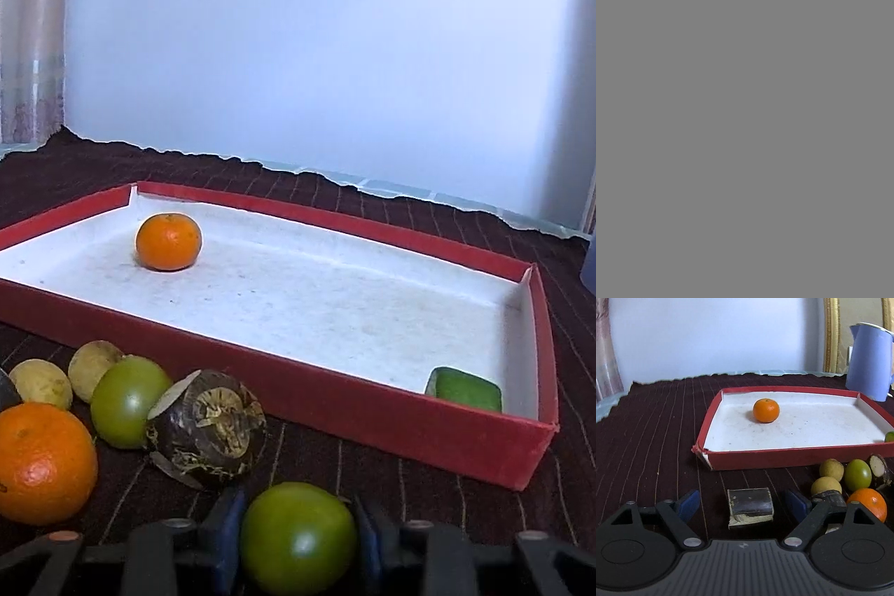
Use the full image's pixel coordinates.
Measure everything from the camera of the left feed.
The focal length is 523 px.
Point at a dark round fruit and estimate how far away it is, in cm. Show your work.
Pixel: (208, 437)
Endpoints: (169, 475), (244, 386)
Span in the image = sqrt((244 - 169)^2 + (475 - 386)^2) = 116 px
Real span ≈ 3.9 cm
Depth = focal length * real span / span in the image = 523 * 3.9 / 116 = 17.6 cm
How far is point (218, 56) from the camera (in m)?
0.875
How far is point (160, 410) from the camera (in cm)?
16.6
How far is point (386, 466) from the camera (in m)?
0.193
